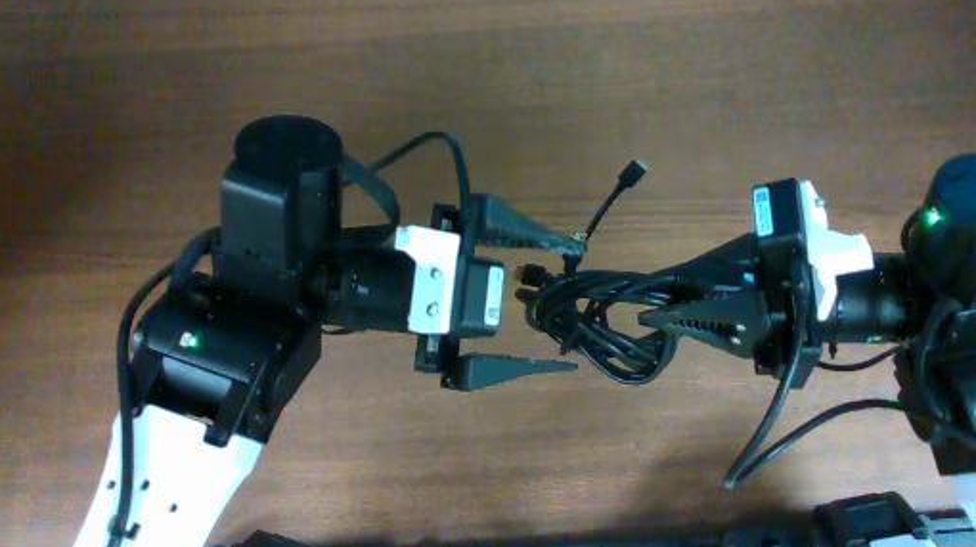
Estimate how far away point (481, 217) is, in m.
0.522
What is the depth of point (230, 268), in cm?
48.2
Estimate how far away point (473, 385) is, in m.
0.504
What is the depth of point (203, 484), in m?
0.431
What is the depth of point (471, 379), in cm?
50.4
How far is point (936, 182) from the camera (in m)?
0.471
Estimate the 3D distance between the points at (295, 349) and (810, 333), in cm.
28.9
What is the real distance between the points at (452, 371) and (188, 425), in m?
0.154
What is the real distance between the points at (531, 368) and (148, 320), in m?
0.216
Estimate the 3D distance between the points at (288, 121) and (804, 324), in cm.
31.9
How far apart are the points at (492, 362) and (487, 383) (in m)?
0.013
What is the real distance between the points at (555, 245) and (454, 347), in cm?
9.1
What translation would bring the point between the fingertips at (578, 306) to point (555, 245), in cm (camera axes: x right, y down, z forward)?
-1.4, -3.9, 0.9
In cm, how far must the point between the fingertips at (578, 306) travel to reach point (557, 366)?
4.3
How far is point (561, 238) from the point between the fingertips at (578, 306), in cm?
4.6
